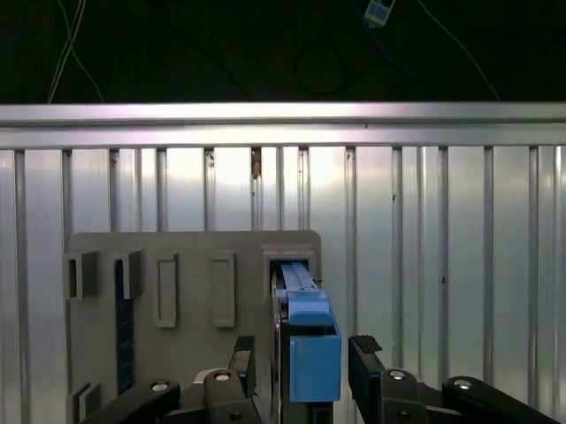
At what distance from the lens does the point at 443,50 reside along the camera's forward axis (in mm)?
1135

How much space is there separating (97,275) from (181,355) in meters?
0.096

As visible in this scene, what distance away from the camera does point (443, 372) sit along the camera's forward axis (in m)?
0.300

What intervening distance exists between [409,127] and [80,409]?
1.141ft

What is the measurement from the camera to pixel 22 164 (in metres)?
0.296

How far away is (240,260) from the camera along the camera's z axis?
288 millimetres

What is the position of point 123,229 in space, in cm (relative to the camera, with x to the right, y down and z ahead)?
(-13.3, 1.1, 29.5)

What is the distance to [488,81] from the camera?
1143mm

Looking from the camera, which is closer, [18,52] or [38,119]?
[38,119]

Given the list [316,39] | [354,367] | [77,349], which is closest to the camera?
[354,367]

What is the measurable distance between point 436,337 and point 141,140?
303mm

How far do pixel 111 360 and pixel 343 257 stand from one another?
0.212 m

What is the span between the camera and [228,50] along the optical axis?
1127mm

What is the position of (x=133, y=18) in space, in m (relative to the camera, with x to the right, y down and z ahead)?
(-0.478, -0.641, 1.125)

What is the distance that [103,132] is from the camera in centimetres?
29.5

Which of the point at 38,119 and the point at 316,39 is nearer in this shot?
the point at 38,119

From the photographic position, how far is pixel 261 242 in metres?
0.289

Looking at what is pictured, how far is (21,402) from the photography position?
0.296 meters

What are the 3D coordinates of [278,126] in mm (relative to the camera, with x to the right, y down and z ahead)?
(-2, -75, 297)

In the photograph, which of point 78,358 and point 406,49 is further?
point 406,49

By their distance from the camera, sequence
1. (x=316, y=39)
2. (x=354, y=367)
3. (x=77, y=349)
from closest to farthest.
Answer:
(x=354, y=367) → (x=77, y=349) → (x=316, y=39)

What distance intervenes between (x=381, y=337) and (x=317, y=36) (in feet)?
3.523

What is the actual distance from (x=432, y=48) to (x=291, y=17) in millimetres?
471
